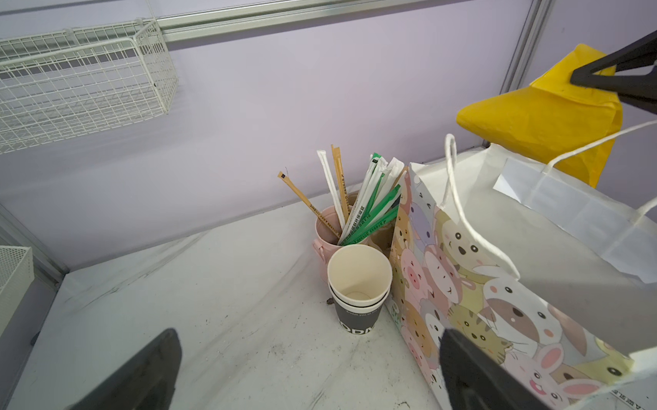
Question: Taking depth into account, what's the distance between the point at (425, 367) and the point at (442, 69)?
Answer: 59.1 cm

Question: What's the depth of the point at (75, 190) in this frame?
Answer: 48.4 cm

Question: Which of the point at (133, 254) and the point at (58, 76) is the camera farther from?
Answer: the point at (133, 254)

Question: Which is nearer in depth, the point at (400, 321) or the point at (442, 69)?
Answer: the point at (400, 321)

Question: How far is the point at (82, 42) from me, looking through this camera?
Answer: 35.0 cm

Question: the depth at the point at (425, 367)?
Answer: 36.6 cm

